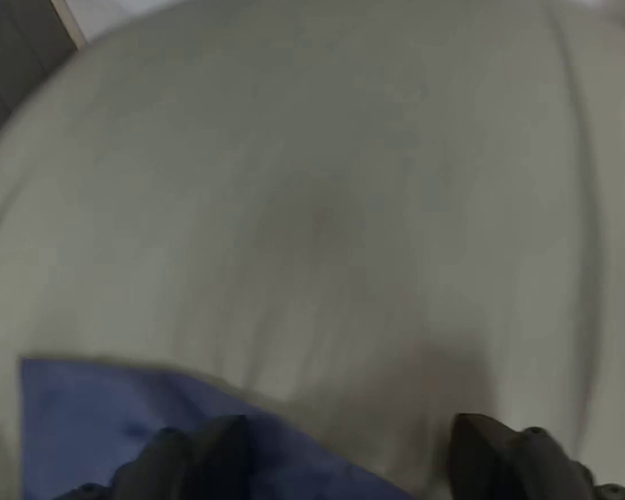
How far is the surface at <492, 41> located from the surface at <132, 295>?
Approximately 348 mm.
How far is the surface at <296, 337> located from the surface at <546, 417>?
Approximately 99 mm.
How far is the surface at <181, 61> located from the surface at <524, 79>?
Approximately 328 mm.
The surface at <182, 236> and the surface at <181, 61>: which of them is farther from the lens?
The surface at <181, 61>.
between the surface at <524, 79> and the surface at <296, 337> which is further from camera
The surface at <524, 79>.
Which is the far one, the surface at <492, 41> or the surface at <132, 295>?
The surface at <492, 41>.
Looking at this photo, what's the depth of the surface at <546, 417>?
Approximately 82 mm.
